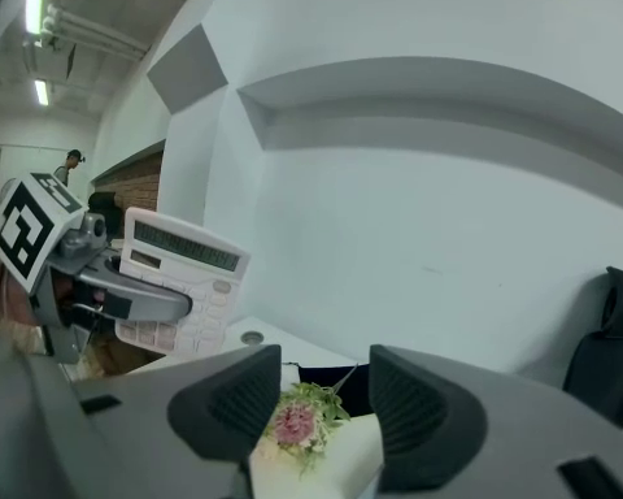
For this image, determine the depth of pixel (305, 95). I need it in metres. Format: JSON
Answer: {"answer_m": 0.493}
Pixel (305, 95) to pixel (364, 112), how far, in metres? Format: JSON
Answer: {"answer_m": 0.181}
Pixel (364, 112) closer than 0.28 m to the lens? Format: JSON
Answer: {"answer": false}
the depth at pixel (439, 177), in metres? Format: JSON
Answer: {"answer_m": 0.407}
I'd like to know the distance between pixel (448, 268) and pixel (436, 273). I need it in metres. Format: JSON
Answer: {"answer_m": 0.031}
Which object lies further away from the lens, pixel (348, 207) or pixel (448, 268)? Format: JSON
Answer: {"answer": "pixel (348, 207)"}
